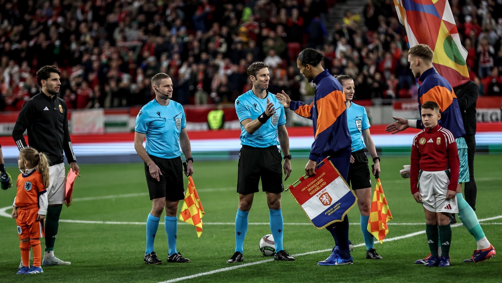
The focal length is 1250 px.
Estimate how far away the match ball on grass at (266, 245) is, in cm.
1533.6
